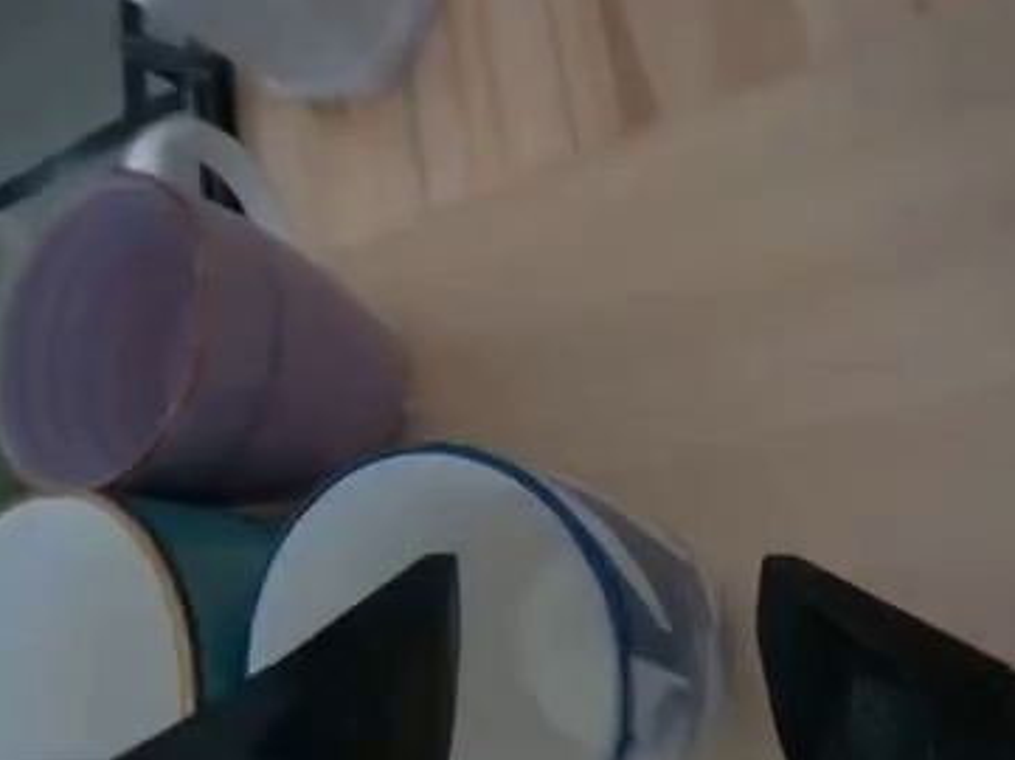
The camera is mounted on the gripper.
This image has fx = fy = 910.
[request] Does a push to the right in the image carry the lilac mug near (x=195, y=367) away from or toward the blue-patterned white mug near (x=589, y=620)?
[reply] toward
[request] Moving from the teal mug near (x=91, y=617) to the blue-patterned white mug near (x=589, y=620), does the horizontal pixel coordinate increase?
[reply] yes
[request] Which side edge, right or left, would the teal mug near (x=91, y=617) leave the frame through if it took the longest horizontal path out?
[reply] right
